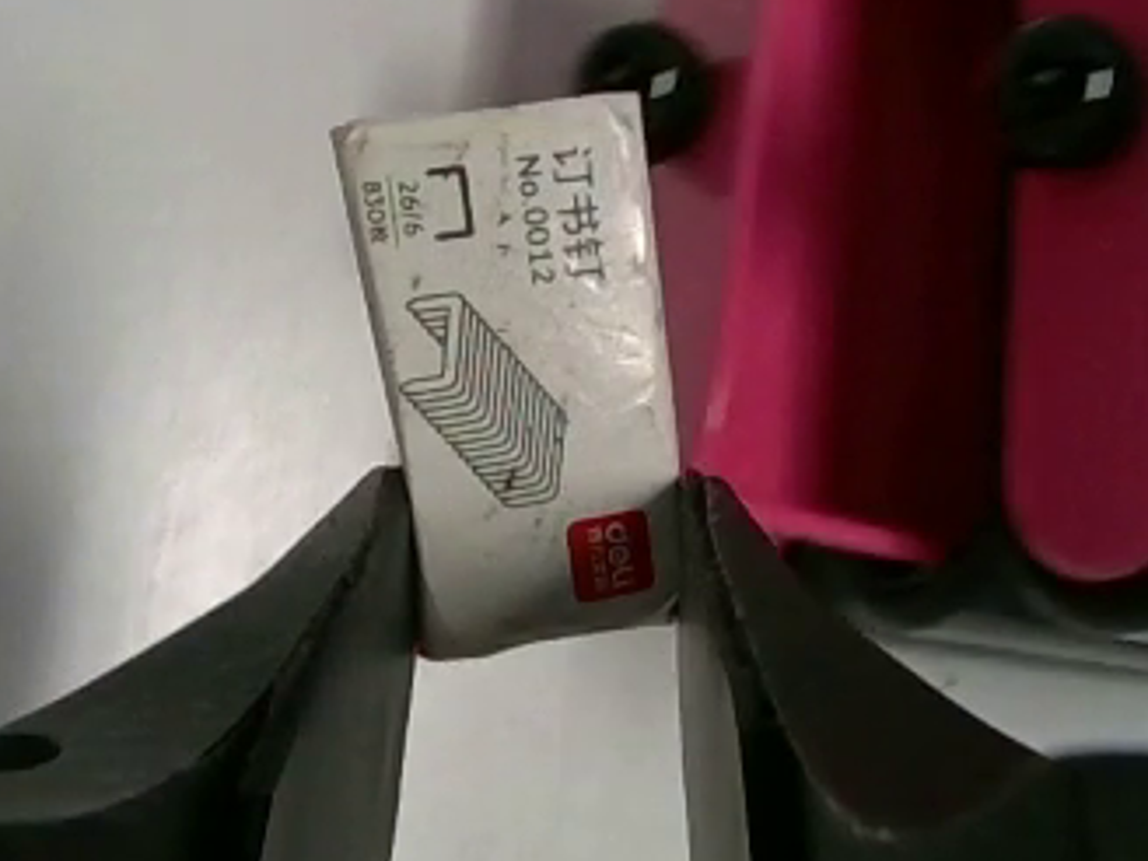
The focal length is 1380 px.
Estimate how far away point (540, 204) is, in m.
0.134
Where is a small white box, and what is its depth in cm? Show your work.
Pixel: (505, 232)
Endpoints: (484, 113), (570, 631)
Size in the image = sqrt((570 - 484)^2 + (631 - 113)^2) = 525 px
Real size ≈ 5.3 cm
Distance = focal length * real size / size in the image = 1380 * 5.3 / 525 = 13.9 cm
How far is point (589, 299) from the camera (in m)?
0.136
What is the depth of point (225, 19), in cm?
34.6
